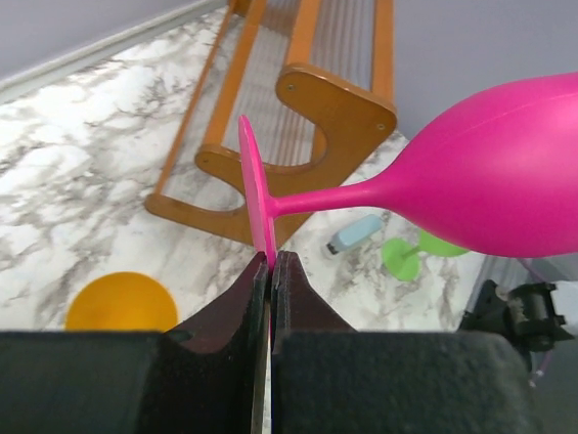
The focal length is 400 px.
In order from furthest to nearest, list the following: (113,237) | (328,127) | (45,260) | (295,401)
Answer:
(113,237)
(45,260)
(328,127)
(295,401)

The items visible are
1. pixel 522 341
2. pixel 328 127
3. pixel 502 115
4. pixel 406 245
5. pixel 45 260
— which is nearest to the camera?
pixel 502 115

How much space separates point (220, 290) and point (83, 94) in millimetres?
347

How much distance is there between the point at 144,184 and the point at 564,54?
66.2 centimetres

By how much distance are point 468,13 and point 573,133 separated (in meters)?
0.622

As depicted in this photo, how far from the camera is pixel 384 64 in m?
0.382

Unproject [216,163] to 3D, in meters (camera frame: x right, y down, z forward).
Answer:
(-0.076, -0.057, 0.423)

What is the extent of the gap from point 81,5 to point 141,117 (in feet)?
0.568

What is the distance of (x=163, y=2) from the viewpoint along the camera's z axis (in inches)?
27.36

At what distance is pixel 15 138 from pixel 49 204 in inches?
4.08

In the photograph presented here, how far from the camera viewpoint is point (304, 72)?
0.311m

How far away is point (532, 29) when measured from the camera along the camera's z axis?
2.005 feet

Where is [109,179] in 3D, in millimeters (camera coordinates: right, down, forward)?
(-239, -50, 536)

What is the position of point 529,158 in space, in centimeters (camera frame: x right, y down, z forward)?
(8.7, -2.1, 14.2)

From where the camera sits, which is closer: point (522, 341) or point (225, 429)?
point (225, 429)

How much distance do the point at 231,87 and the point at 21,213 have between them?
0.951ft

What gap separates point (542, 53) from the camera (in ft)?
2.041

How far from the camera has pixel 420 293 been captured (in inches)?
25.78

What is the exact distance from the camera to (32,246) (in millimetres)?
463

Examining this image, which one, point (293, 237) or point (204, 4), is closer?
point (293, 237)

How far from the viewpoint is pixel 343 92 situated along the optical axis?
1.052 feet

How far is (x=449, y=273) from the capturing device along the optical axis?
0.699 metres

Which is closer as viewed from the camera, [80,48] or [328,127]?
[328,127]
